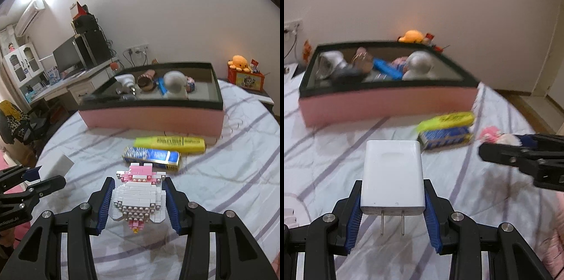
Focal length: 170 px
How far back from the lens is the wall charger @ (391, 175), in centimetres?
The wall charger @ (391, 175) is at a depth of 10.3 cm.

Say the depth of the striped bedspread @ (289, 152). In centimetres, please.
From where the picture was taken, the striped bedspread @ (289, 152) is about 16.3 cm away.

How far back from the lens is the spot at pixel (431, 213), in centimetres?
From the viewpoint of this photo, the spot at pixel (431, 213) is 8.4 cm away.

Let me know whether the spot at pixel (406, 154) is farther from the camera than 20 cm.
Nope

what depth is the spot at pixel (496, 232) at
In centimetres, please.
From the viewpoint of this photo, the spot at pixel (496, 232) is 7.1 cm away.

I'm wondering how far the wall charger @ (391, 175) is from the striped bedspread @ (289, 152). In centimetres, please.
Going straight from the striped bedspread @ (289, 152) to the wall charger @ (391, 175) covers 15.6 cm.

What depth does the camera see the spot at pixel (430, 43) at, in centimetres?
The depth of the spot at pixel (430, 43) is 129.4 cm.

